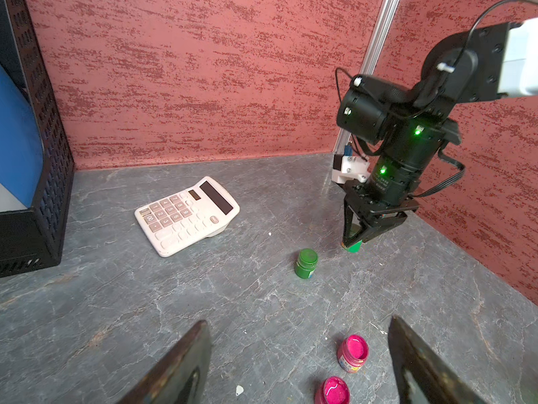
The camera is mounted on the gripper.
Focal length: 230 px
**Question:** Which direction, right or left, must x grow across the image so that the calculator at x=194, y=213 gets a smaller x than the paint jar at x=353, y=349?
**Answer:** Right

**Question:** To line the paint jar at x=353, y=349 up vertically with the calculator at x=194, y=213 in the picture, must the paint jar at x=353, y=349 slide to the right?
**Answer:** No

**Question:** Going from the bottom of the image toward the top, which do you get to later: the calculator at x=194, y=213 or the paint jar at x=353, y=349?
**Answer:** The calculator

